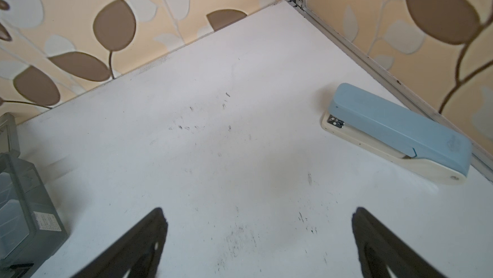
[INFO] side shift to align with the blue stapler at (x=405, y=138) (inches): 6.2 right
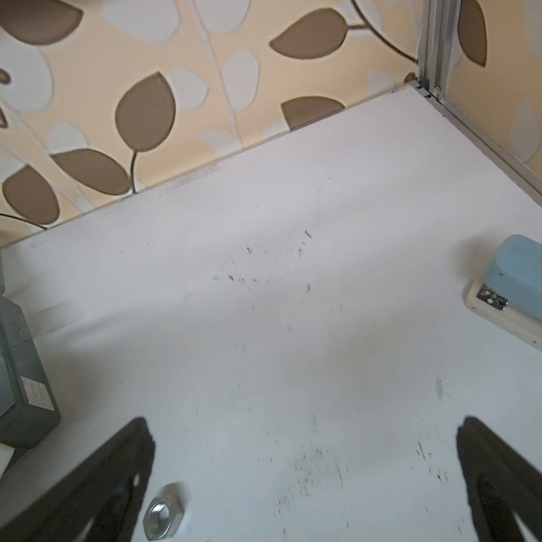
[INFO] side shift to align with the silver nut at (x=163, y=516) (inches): 4.2 left
